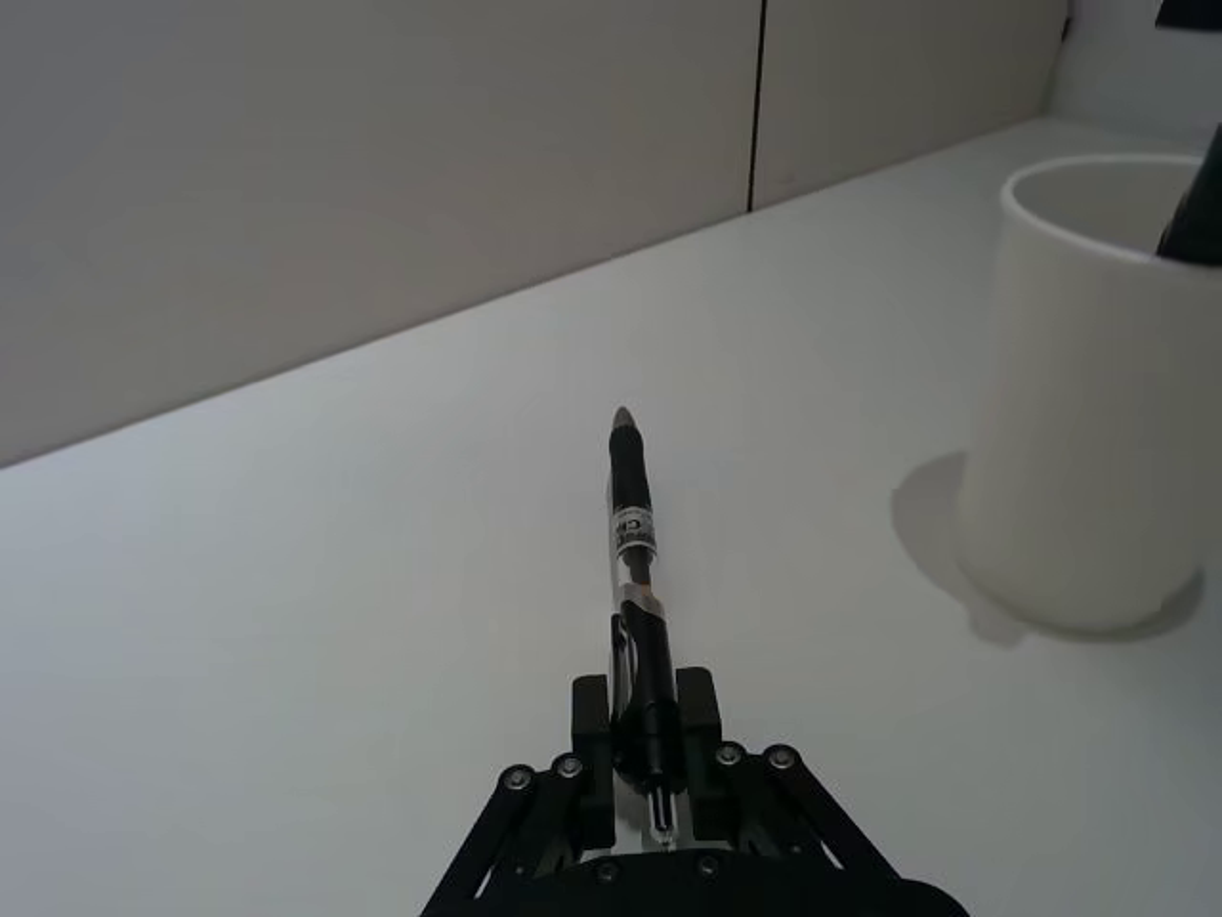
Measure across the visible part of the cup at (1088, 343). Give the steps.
Real size ≈ 13.6 cm
Edges: (1088, 155), (1088, 631)
Size in pixels = 631 - 155 = 476 px
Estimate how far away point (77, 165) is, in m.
0.272
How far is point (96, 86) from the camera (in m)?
0.266
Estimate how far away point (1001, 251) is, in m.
0.189
